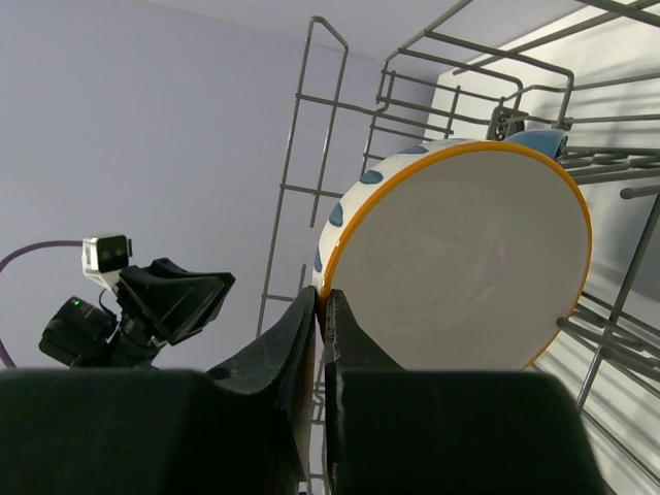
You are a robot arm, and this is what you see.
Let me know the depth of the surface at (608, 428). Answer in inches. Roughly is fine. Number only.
10

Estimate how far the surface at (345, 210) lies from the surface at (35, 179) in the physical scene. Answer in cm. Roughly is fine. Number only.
83

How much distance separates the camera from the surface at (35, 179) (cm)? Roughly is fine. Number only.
74

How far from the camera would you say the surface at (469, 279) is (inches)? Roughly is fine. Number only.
7

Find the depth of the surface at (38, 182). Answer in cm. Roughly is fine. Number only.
74

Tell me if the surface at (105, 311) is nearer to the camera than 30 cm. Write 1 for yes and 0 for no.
0

